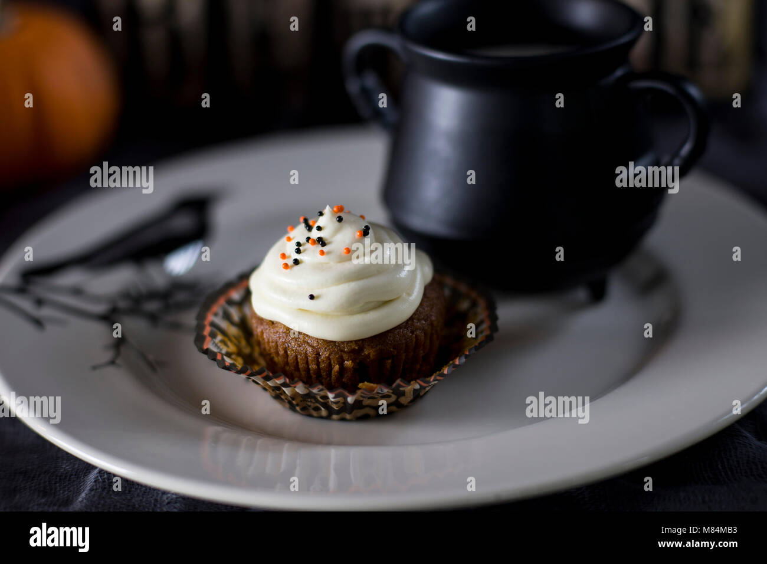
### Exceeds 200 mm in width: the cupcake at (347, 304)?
Nope

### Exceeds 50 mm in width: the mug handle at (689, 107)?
Nope

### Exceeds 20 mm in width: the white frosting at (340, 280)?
Yep

